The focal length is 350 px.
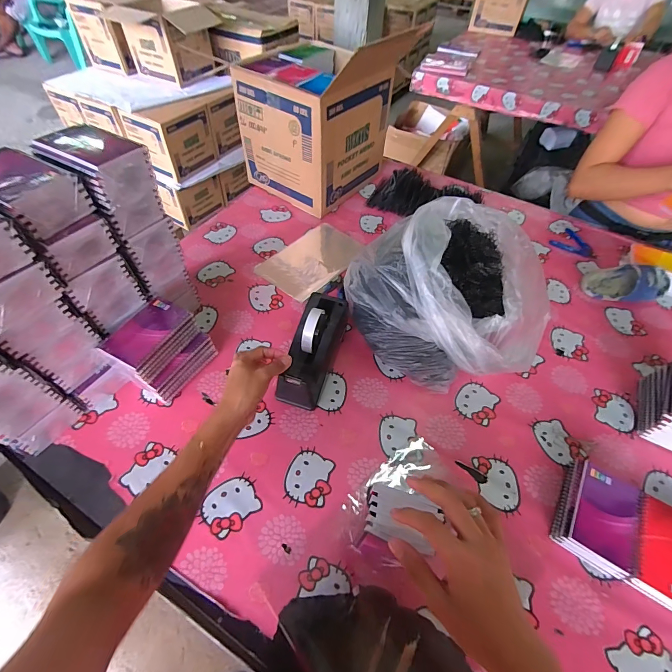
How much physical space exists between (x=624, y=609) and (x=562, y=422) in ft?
0.90

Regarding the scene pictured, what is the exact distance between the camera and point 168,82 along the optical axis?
6.607 feet

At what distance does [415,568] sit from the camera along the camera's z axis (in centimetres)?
31.8

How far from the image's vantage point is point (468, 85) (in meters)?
1.78

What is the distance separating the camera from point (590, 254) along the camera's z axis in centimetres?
93.8

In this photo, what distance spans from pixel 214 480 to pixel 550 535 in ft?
1.73

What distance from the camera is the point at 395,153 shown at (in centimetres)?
226.9

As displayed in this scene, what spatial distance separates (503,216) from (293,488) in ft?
2.15

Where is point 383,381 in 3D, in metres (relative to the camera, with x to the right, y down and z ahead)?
(0.093, 0.090, 0.690)

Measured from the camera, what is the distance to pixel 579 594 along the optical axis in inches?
19.59

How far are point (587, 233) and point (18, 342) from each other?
1.30 meters

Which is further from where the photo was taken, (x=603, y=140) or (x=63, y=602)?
(x=603, y=140)

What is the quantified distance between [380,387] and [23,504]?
5.255 feet

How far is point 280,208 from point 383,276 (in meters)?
0.54

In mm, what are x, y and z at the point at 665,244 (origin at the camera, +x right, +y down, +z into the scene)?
(969, -270, 1034)

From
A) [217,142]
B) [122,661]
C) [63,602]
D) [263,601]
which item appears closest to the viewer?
[63,602]

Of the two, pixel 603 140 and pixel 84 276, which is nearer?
pixel 84 276

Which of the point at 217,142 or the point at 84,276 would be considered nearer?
the point at 84,276

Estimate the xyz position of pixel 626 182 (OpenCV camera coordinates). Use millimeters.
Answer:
(729, -387, 883)

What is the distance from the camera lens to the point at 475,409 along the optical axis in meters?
0.66

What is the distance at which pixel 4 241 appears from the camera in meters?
0.41

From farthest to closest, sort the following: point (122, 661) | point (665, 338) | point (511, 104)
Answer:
point (511, 104), point (122, 661), point (665, 338)

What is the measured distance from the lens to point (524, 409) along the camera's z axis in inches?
25.98
